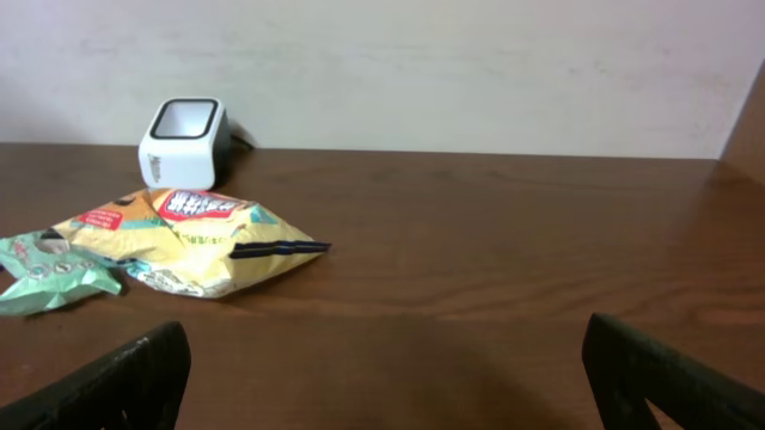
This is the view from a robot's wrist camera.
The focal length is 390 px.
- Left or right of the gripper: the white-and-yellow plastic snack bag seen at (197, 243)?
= left
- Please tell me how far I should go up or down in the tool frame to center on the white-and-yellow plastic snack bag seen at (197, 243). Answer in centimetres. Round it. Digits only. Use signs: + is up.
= -9
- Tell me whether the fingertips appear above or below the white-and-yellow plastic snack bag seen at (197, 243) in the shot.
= below
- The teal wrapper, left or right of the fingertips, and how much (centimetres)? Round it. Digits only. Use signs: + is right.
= -26
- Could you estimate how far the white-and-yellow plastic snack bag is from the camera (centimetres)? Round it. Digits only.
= 33
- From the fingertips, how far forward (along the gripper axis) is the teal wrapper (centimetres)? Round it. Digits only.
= 19
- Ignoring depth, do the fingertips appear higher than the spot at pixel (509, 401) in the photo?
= yes
